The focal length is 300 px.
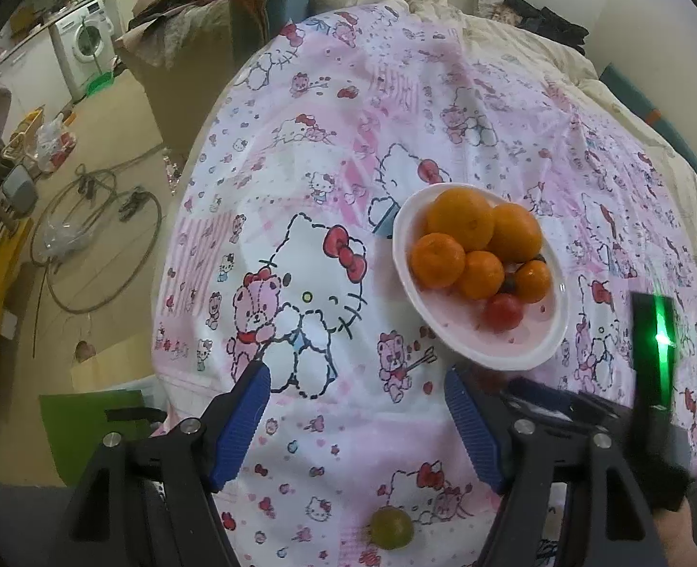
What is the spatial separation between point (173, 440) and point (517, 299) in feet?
0.869

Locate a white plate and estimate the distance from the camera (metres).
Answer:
(541, 357), 0.206 metres

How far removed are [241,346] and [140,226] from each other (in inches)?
34.23

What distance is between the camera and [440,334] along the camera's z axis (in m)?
0.203

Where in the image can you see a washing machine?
(84, 41)

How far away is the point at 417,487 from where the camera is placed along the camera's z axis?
0.168m

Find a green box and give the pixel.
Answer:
[82, 419]

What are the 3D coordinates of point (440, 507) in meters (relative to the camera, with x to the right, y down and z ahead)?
(0.066, 0.164, 0.163)

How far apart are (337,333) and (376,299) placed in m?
0.042

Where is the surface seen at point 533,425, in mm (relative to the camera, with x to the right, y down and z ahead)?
(54, 42, 67)

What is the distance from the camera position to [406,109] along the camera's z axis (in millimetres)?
345

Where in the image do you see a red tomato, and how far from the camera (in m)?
(503, 312), 0.228 m

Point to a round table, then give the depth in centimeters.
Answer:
(336, 141), 27.9 centimeters

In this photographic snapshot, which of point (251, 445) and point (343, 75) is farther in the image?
point (343, 75)

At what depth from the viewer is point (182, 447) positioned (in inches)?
2.42

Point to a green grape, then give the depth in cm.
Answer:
(392, 528), 13.7 cm

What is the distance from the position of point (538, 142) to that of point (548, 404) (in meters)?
0.402

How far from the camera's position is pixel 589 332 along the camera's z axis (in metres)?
0.246

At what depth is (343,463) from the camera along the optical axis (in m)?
0.167

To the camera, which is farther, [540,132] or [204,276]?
[540,132]

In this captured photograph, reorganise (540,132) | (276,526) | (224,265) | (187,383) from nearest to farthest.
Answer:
(276,526)
(187,383)
(224,265)
(540,132)

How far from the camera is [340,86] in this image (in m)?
0.329

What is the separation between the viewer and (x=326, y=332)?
0.206 metres
